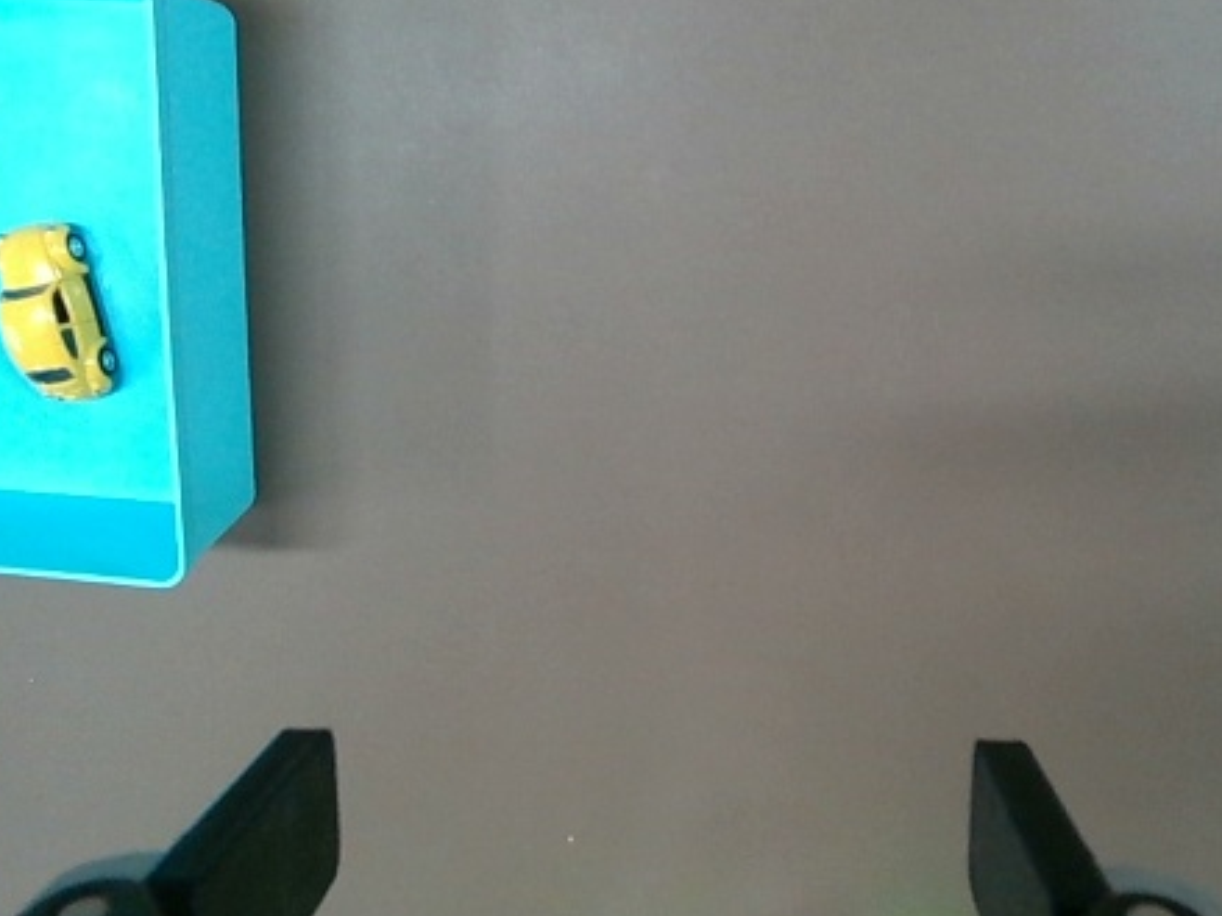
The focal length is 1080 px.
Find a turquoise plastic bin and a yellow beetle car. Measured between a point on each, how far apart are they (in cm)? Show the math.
Turquoise plastic bin: at (6, 90), depth: about 62.3 cm
Yellow beetle car: at (51, 324), depth: about 61.6 cm
Gap across the image: about 14.0 cm
Depth gap = 62.3 - 61.6 = 0.7 cm
Total distance = sqrt(gap across the image^2 + depth gap^2) = sqrt(14.0^2 + 0.7^2) = 14.0 cm
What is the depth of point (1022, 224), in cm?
60.7
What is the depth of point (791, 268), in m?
0.620
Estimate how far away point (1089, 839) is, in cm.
69.3
